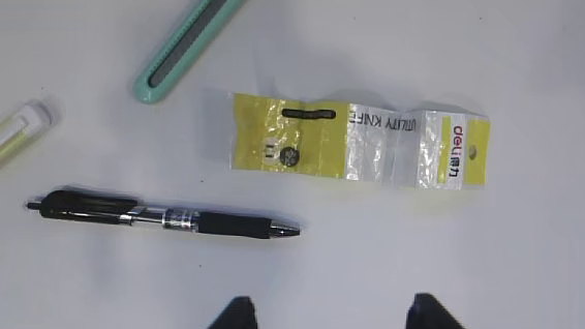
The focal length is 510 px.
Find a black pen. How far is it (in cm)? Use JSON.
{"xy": [74, 205], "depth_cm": 27.1}
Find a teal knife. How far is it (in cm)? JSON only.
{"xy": [184, 47], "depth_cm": 26.3}
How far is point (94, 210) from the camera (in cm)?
27.0
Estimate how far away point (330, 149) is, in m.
0.26
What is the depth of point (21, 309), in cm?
28.6
